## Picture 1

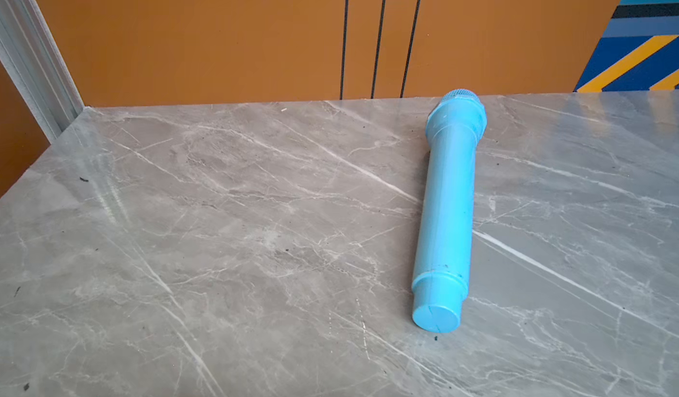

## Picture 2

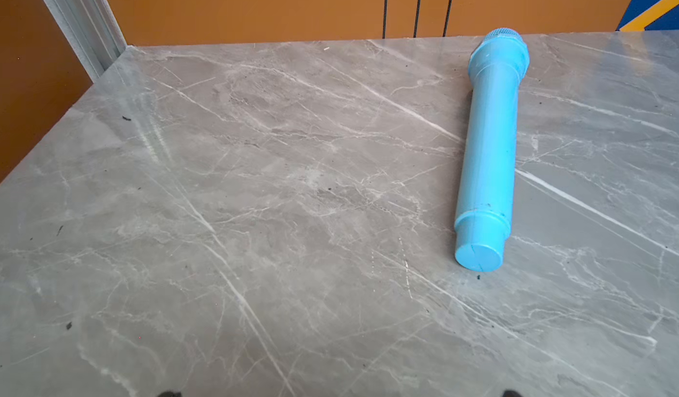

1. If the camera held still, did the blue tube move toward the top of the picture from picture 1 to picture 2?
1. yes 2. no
1
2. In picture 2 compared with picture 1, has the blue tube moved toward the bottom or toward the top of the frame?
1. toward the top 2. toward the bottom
1
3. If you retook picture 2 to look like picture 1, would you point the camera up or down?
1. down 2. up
2
